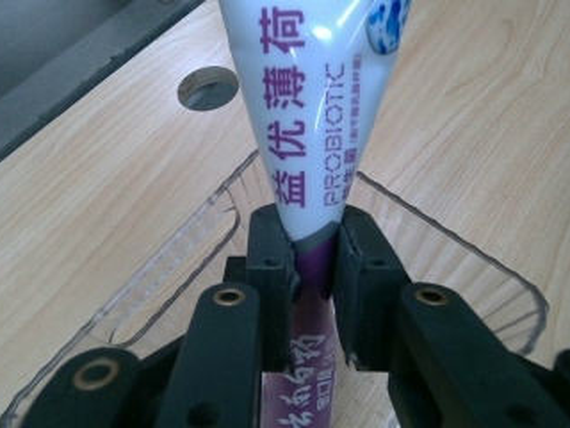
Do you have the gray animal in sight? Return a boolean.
false
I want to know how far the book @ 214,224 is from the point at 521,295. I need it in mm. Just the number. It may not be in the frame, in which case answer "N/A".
N/A
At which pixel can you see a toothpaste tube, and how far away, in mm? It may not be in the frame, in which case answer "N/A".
309,115, 76 mm
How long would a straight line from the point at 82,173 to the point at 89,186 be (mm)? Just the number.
14
